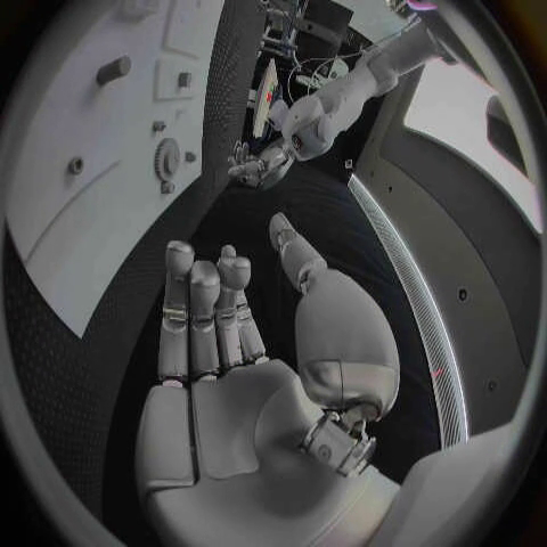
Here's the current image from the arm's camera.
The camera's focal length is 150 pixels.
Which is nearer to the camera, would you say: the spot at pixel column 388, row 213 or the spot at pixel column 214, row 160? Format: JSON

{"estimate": "spot at pixel column 214, row 160"}

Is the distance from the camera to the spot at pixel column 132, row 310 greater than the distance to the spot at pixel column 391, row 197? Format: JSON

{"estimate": false}

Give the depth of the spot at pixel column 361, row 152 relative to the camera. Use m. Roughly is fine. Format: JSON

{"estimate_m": 2.3}

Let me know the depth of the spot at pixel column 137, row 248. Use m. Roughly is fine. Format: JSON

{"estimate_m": 0.2}

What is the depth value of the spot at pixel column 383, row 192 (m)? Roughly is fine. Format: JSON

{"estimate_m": 1.8}

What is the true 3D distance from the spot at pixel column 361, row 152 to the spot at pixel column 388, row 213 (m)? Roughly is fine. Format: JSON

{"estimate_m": 1.4}

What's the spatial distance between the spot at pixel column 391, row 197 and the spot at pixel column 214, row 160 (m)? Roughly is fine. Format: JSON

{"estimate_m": 2.2}

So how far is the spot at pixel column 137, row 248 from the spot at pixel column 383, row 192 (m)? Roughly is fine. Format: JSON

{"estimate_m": 2.6}

